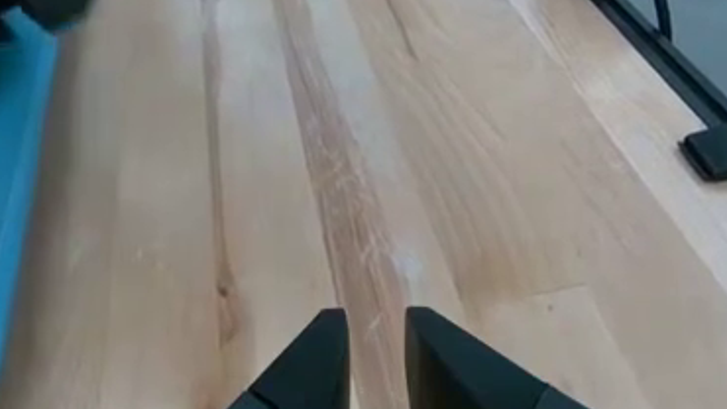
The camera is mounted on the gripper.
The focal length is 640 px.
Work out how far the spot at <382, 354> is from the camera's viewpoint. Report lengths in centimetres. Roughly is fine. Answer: 22
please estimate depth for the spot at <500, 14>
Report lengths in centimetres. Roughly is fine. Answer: 38
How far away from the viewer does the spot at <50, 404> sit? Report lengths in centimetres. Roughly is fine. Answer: 22
